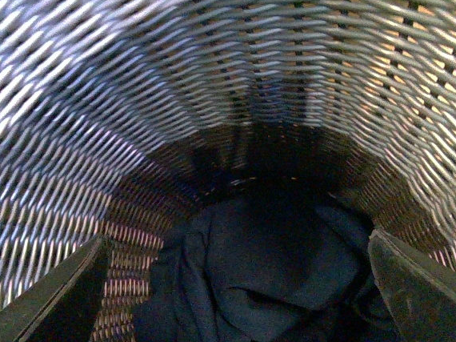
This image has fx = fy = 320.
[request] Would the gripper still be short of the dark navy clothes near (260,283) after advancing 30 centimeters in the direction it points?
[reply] no
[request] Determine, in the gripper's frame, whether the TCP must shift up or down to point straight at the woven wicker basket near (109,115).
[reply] down
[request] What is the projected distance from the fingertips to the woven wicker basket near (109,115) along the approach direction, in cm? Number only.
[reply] 18.3
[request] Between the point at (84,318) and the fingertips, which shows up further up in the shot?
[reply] the fingertips
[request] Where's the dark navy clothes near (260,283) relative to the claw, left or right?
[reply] right
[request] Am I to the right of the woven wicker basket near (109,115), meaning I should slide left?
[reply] yes
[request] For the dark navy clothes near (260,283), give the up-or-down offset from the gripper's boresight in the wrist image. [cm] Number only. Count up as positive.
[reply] -17.2
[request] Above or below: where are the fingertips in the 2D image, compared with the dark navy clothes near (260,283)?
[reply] above
